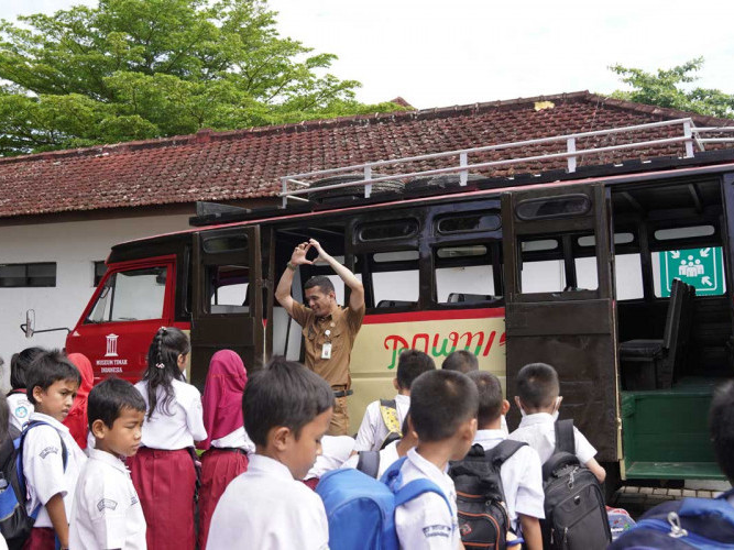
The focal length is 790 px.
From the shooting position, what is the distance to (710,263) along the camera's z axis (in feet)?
28.2

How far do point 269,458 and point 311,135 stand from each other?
1482cm

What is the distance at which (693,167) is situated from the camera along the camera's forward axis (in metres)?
5.69

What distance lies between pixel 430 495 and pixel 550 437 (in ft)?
5.49

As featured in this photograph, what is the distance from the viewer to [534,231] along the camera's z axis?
5786 millimetres

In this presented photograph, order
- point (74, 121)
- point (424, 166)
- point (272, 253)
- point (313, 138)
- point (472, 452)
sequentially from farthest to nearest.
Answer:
point (74, 121) → point (313, 138) → point (424, 166) → point (272, 253) → point (472, 452)

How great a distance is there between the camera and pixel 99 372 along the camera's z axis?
768 cm

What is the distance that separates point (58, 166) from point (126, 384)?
1610 centimetres

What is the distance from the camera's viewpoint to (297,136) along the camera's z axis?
16784 millimetres

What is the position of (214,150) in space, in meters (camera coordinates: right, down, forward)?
(-3.32, -2.71, 17.04)

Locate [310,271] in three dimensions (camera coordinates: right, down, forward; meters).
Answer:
(-0.57, -0.04, 8.01)

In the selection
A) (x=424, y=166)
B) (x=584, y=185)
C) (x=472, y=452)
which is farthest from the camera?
(x=424, y=166)

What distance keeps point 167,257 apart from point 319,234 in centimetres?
148

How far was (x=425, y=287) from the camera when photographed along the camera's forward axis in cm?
621

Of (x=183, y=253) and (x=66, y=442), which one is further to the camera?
(x=183, y=253)

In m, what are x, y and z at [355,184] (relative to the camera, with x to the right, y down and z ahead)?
(-0.10, -0.83, 7.14)

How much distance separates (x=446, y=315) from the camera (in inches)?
239

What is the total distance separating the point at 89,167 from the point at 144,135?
14.2 feet

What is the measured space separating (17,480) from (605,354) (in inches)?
148

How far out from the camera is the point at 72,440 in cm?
382

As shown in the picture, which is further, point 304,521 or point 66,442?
point 66,442

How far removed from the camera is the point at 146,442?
439 cm
